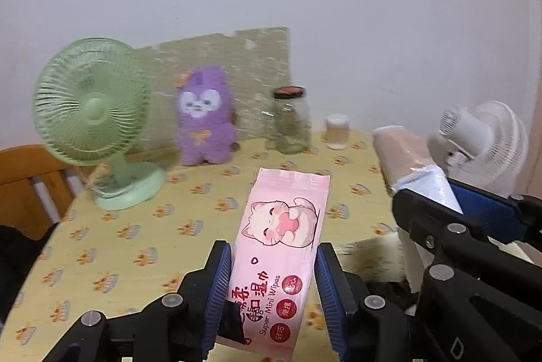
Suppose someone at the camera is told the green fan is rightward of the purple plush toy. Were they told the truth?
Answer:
No.
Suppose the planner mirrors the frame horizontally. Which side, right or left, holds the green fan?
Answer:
Right.
